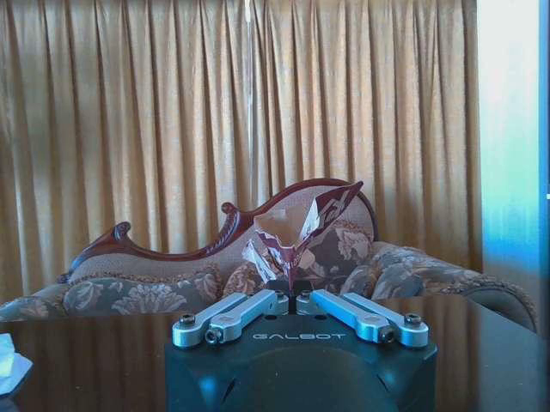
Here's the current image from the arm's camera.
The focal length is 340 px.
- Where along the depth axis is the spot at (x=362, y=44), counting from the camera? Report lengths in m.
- ~2.360 meters
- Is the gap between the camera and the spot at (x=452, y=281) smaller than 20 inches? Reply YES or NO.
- NO
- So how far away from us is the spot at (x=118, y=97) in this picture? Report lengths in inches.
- ~88.2 inches
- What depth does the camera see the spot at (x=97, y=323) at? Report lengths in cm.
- ~58.6 centimeters
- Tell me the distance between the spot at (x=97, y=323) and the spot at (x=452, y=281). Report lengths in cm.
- ~96.6 centimeters
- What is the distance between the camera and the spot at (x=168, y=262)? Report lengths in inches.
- ~68.6 inches
